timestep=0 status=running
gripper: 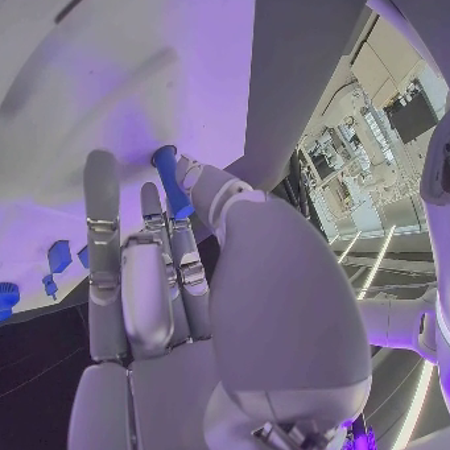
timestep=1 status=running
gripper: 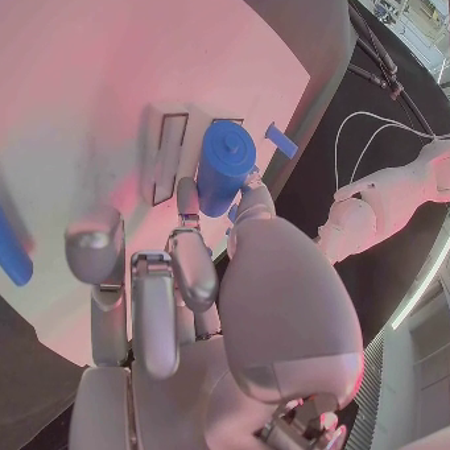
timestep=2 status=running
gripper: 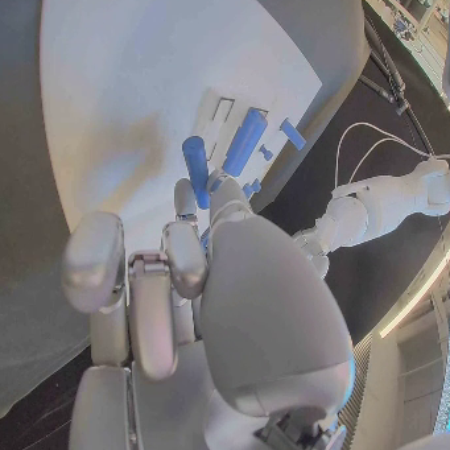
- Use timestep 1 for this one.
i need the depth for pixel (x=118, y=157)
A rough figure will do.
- Roughly 0.09 meters
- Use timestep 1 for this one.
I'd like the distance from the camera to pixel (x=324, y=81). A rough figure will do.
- Roughly 0.32 meters
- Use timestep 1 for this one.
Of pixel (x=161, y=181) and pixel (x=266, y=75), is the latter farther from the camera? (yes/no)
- Yes
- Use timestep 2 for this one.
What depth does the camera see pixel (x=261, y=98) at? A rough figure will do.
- Roughly 0.18 meters
